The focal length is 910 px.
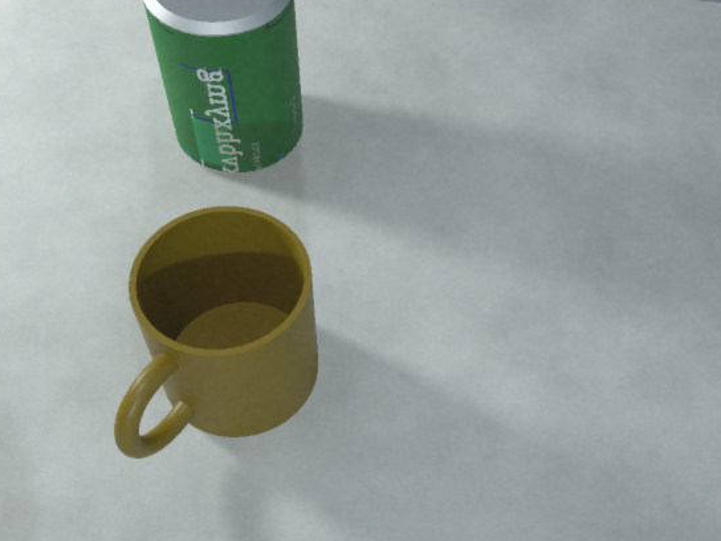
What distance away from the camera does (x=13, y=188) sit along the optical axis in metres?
0.524

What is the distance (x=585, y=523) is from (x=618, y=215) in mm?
185

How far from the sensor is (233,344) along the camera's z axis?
465mm

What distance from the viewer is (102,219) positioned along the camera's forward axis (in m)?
0.513

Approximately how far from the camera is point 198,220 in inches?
16.39

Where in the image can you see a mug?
[214, 306]

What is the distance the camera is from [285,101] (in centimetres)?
50.0

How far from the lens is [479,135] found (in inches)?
21.64

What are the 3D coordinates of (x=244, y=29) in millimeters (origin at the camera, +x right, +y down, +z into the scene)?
(-55, -115, 444)

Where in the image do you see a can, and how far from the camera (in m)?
(227,53), 0.452 m

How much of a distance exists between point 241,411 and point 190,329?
0.228ft

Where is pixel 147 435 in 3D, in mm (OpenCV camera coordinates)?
(-93, 72, 408)

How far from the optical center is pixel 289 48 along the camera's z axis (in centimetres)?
47.8

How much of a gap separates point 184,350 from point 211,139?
166mm

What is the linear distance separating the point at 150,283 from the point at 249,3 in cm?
14.4

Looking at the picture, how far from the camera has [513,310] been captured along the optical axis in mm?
480
